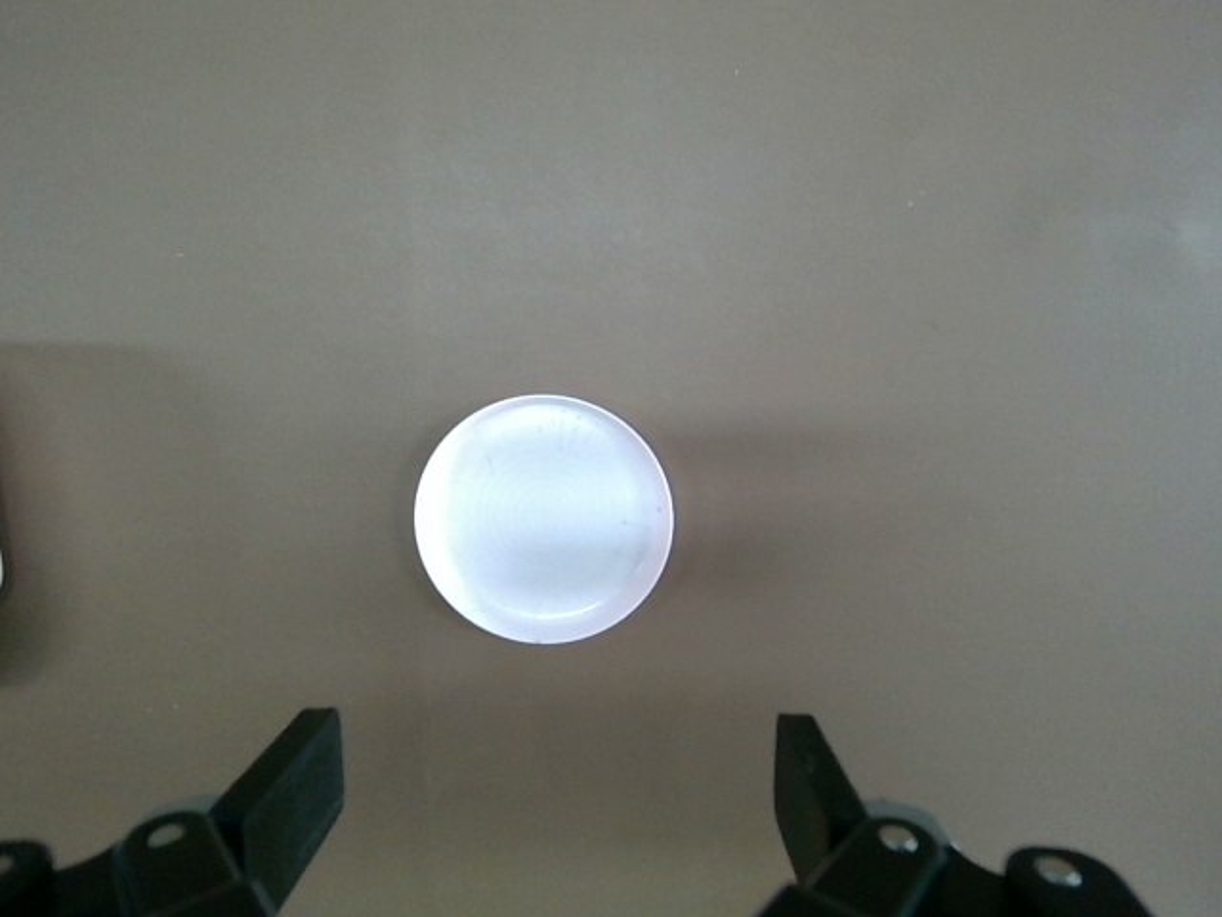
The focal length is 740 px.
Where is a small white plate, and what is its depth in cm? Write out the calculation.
Position in the image: (545, 514)
Endpoints: (454, 429), (632, 608)
Size in the image = √((632 − 454)² + (608 − 429)²) = 252 px
Real size ≈ 18.2 cm
Depth = focal length × real size ÷ size in the image = 740 × 18.2 ÷ 252 = 53.4 cm
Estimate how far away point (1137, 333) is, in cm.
53.0
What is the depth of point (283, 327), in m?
0.515
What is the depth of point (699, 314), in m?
0.520
